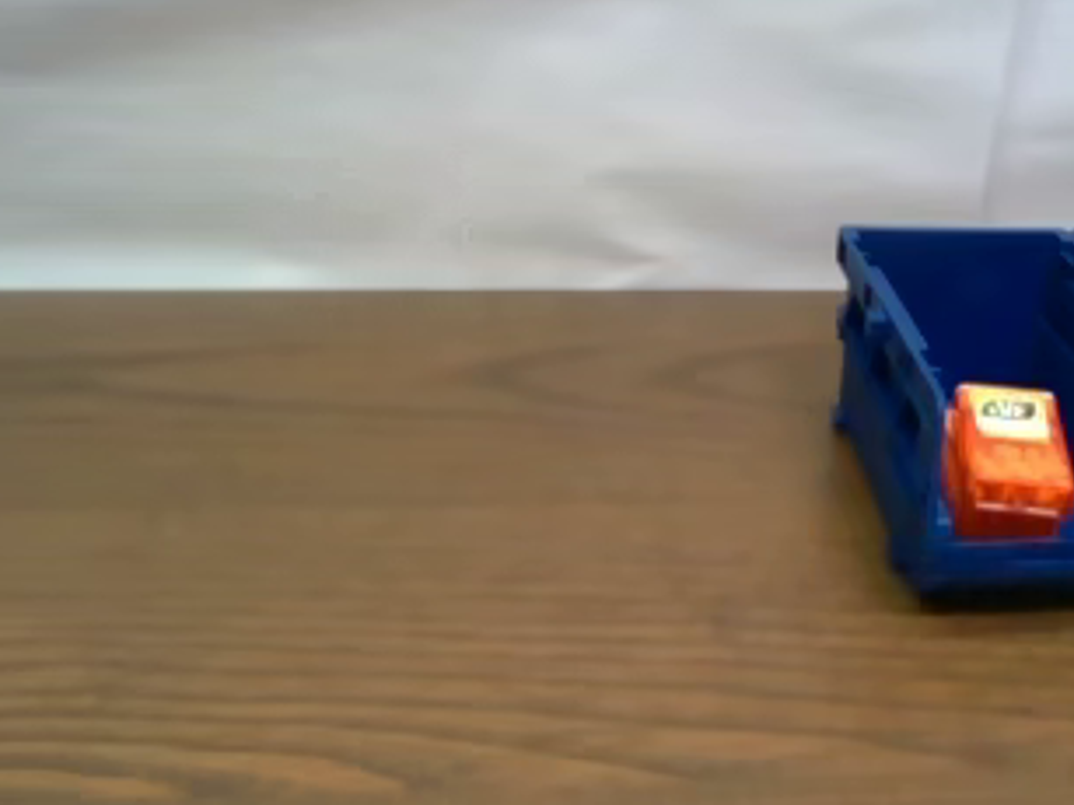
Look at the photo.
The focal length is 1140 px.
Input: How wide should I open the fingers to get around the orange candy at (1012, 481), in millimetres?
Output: 41 mm
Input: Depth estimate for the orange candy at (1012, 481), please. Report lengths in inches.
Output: 14.9 in
